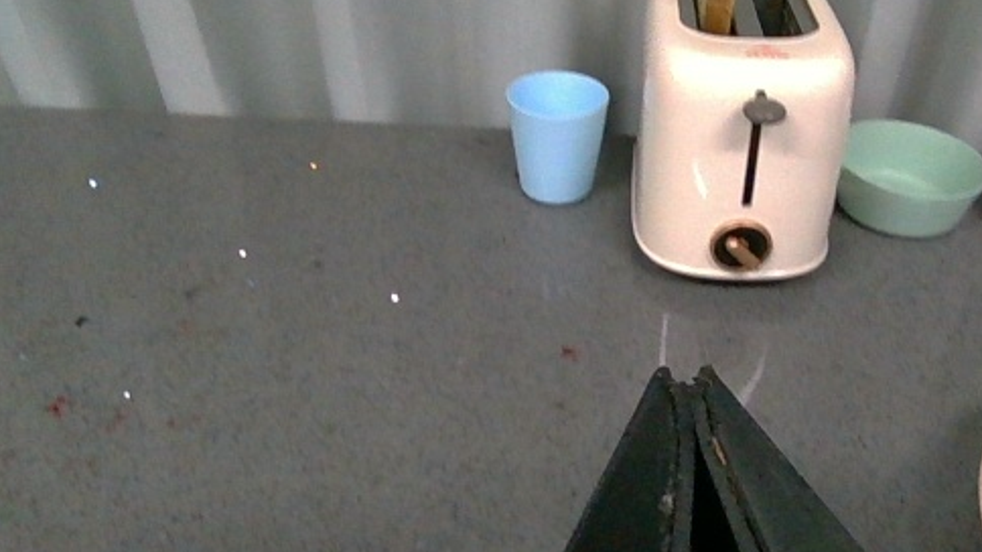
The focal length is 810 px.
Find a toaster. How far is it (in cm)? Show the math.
Location: (747, 108)
Endpoints: (642, 111), (846, 130)
Span in the image = sqrt((846 - 642)**2 + (130 - 111)**2) = 205 px
Actual span ~ 12.7 cm
Depth = focal length * actual span / span in the image = 810 * 12.7 / 205 = 50.2 cm
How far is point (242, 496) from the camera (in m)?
0.409
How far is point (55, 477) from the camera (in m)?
0.414
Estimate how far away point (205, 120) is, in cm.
76.0
